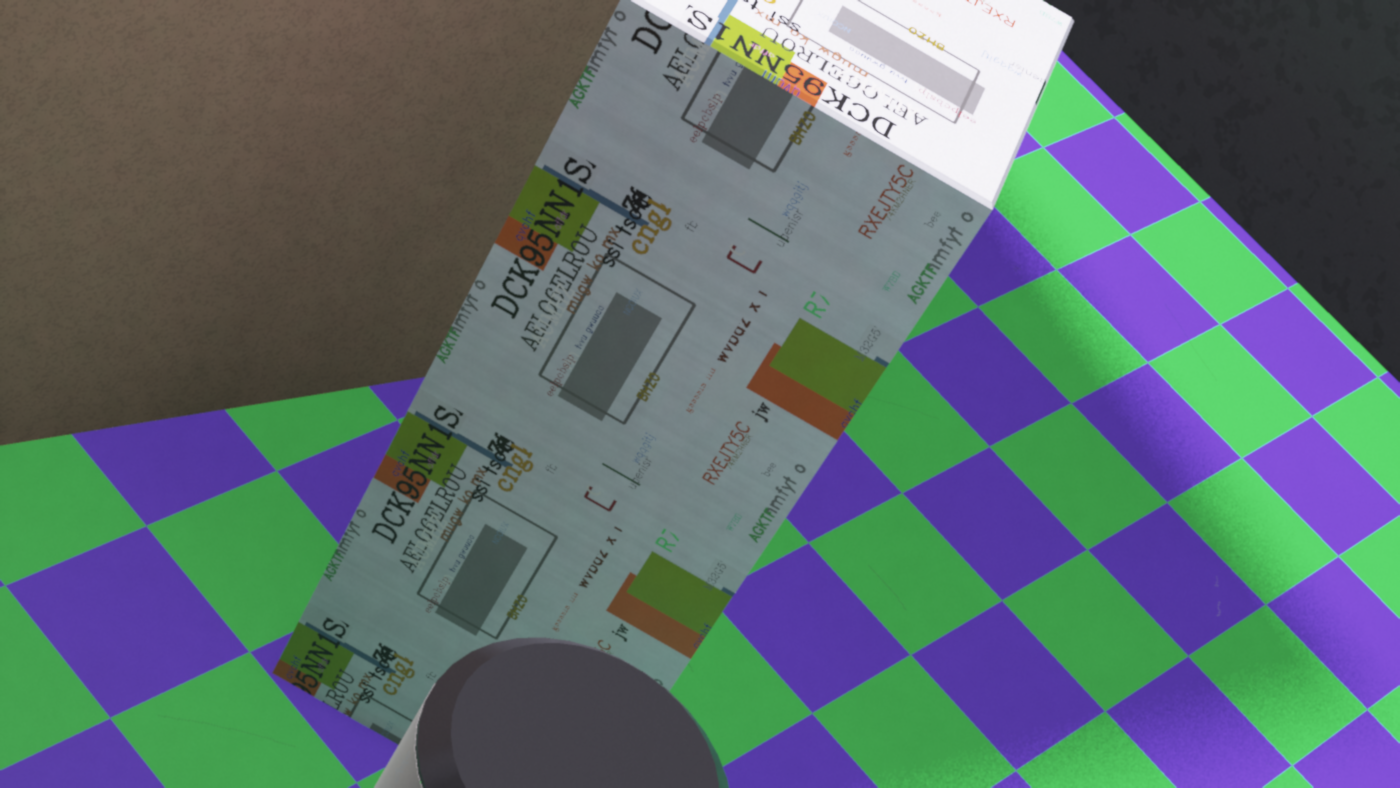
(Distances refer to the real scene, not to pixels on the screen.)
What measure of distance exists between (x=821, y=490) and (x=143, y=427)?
6.70 inches

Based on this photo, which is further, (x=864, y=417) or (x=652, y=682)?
(x=864, y=417)

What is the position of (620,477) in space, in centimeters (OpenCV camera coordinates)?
(-1.5, 1.6, 56.2)

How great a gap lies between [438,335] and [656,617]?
0.440ft

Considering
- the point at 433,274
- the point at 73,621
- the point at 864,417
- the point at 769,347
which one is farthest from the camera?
the point at 864,417

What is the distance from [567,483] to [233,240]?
102mm

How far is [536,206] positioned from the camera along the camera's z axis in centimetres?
53.0

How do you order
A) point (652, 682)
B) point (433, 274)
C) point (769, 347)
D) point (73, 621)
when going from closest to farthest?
point (652, 682), point (769, 347), point (73, 621), point (433, 274)

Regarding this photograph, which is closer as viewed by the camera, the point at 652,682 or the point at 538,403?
the point at 652,682

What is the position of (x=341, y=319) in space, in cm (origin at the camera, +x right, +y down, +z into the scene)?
(-8.0, -1.7, 66.5)

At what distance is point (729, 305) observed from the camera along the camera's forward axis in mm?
530

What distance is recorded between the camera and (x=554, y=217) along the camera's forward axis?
53.0 cm

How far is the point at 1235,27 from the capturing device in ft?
3.069

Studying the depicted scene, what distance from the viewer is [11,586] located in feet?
2.012

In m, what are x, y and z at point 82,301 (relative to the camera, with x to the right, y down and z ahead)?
(-0.126, -0.019, 0.611)

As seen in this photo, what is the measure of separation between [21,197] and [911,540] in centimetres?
25.2

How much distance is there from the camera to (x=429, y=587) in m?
0.595

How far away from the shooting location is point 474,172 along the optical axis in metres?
0.646

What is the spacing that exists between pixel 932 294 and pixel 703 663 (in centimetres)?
18.5

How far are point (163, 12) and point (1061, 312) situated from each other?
33.5cm

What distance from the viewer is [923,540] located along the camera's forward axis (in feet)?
2.412

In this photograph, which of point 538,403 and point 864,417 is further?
point 864,417

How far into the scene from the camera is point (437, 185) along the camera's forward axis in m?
0.643
